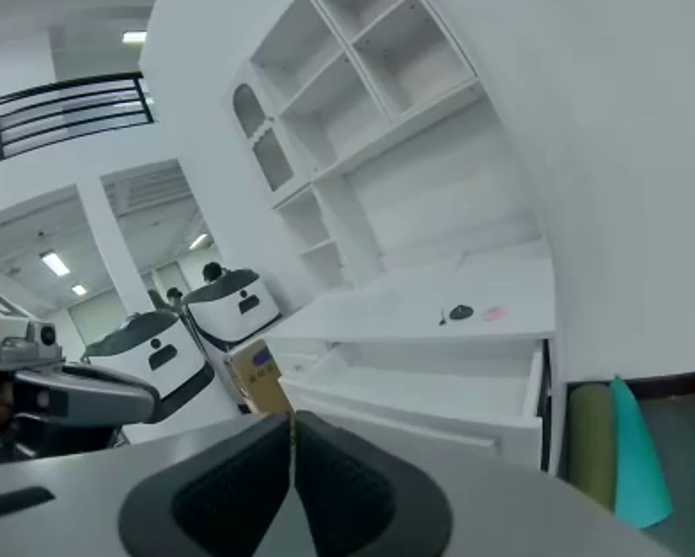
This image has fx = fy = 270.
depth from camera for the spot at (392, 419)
47 centimetres
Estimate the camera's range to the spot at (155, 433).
96 centimetres
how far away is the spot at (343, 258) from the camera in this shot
112 centimetres
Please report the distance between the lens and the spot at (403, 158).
106 centimetres
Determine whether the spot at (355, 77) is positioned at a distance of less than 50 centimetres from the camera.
no
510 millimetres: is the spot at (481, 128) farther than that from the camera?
yes
